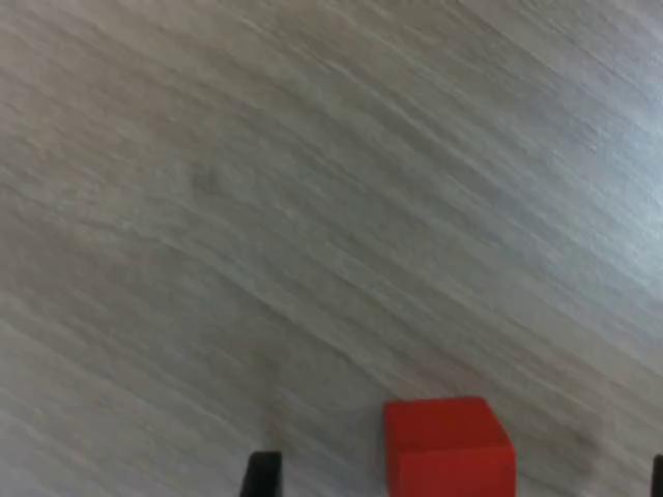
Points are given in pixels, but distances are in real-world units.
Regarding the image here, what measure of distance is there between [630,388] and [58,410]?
0.142m

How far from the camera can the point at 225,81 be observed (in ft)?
0.469

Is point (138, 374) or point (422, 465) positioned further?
point (138, 374)

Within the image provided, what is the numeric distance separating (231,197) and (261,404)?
0.052 metres

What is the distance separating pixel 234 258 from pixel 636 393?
0.348 feet

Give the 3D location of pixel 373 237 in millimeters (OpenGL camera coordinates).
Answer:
(10, 3, -151)

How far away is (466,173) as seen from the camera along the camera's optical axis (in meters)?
0.149

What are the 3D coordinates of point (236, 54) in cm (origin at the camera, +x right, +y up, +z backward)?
(-2.1, 4.4, -14.2)

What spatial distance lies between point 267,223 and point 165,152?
0.028 m

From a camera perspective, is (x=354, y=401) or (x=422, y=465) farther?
(x=354, y=401)

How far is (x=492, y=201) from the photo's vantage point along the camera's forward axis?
0.150m

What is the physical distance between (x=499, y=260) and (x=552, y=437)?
49 millimetres

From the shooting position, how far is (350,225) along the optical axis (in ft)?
0.492

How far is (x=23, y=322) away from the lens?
153 millimetres

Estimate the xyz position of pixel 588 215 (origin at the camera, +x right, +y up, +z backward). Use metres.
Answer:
(0.061, 0.008, -0.151)

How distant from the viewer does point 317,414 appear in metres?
0.159

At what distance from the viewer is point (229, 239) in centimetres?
15.0

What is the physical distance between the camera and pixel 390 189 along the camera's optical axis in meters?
0.149

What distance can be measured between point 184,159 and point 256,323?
0.042m

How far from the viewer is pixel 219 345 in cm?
15.5

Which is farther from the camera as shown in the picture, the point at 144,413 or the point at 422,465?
the point at 144,413
